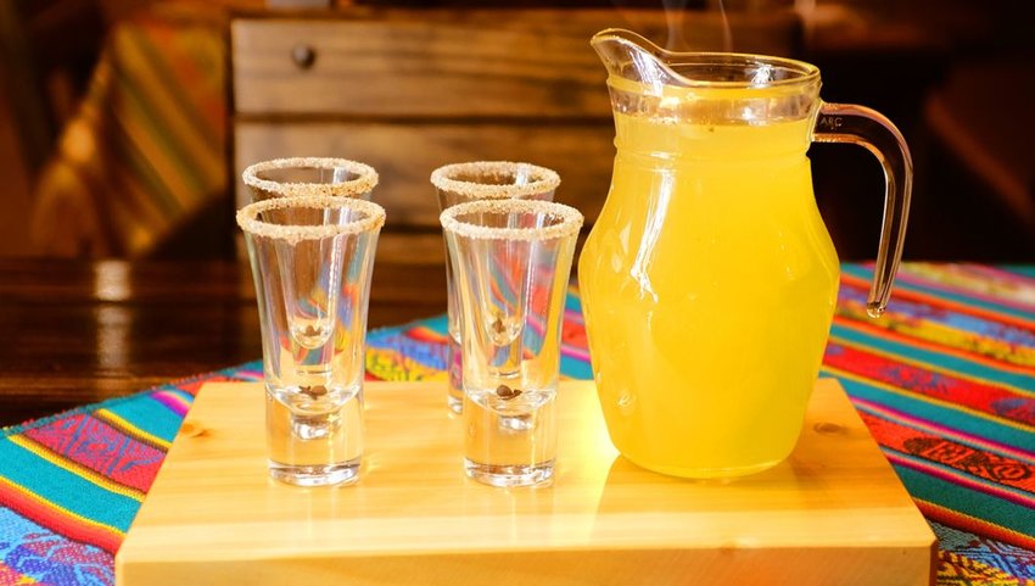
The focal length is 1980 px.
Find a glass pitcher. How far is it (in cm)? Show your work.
Position in the image: (717, 252)
Endpoints: (695, 475), (739, 55)
Size in pixels = √((739 - 695)² + (475 - 55)²) = 422 px
Actual size ≈ 15.6 cm
Depth = focal length · actual size / size in pixels = 1980 · 15.6 / 422 = 73.2 cm
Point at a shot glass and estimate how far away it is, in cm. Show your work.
Position in the image: (313, 329)
Endpoints: (311, 195), (315, 485)
Size in pixels = √((315 - 311)² + (485 - 195)²) = 290 px
Actual size ≈ 10.5 cm
Depth = focal length · actual size / size in pixels = 1980 · 10.5 / 290 = 71.7 cm
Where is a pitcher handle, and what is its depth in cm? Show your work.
Position in the image: (895, 184)
Endpoints: (859, 106), (883, 311)
Size in pixels = √((883 - 859)² + (311 - 106)²) = 206 px
Actual size ≈ 7.9 cm
Depth = focal length · actual size / size in pixels = 1980 · 7.9 / 206 = 75.9 cm
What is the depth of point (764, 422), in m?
0.744
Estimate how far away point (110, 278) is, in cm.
106.0
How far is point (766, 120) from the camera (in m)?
0.719
